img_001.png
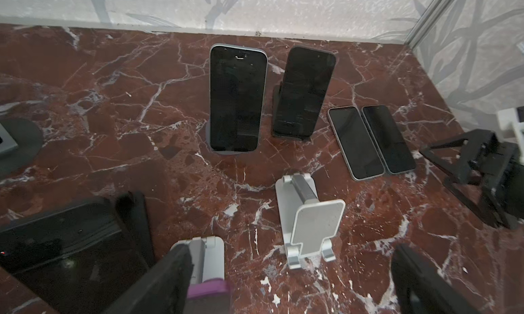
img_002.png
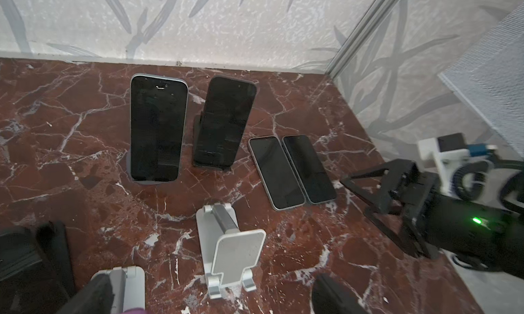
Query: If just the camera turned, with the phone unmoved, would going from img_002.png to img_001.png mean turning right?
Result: No
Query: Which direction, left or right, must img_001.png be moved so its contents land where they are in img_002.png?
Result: Left
